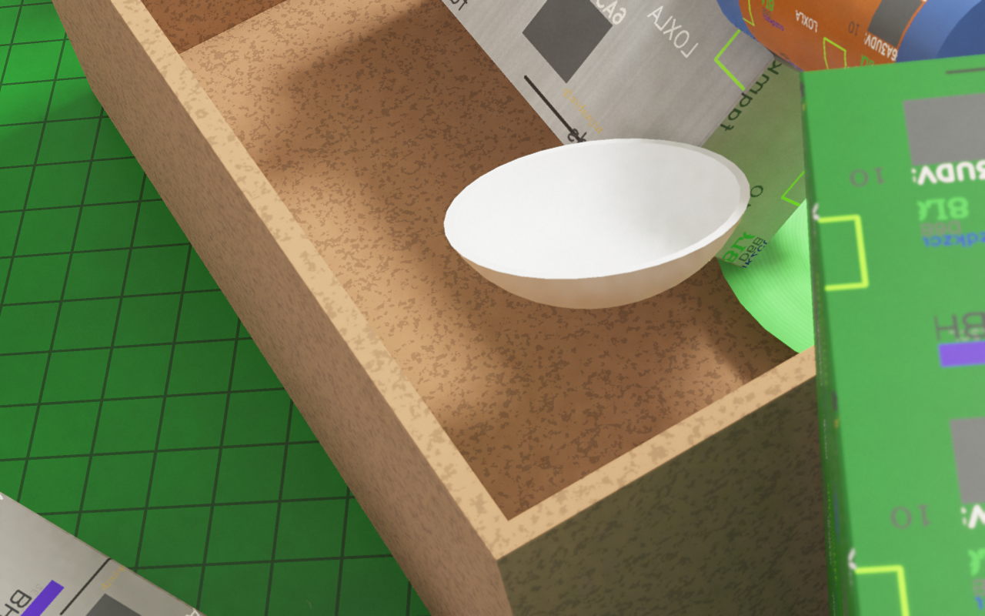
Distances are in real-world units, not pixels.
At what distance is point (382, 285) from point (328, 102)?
10.1 centimetres

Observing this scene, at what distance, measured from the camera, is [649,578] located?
0.514m

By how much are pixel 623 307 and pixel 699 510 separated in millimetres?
225

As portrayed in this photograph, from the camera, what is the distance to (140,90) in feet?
2.191

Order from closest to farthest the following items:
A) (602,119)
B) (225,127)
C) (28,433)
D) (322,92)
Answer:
(225,127), (602,119), (28,433), (322,92)

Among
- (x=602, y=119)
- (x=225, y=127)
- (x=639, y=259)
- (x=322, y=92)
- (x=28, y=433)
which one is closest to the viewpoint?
(x=225, y=127)

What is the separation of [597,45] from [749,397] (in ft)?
0.728

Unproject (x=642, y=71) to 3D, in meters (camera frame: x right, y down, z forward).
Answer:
(0.049, -0.078, 0.665)

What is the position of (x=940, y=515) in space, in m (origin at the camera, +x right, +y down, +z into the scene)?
(0.075, 0.035, 0.336)

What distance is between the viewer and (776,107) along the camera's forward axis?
65.1 cm

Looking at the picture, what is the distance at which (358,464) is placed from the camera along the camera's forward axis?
24.95 inches

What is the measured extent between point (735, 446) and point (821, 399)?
5.0 cm

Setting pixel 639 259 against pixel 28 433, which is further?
pixel 28 433

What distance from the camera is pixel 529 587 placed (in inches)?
19.18

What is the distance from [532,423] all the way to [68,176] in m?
0.237

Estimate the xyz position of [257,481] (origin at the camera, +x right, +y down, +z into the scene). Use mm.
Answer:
(-82, 61, 706)

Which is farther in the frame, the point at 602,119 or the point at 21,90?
the point at 21,90

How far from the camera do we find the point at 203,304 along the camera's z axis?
76.0 centimetres

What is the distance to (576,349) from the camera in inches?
28.18

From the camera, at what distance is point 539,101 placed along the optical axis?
690mm

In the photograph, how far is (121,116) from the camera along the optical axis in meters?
0.780

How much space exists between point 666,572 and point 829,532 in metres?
0.058
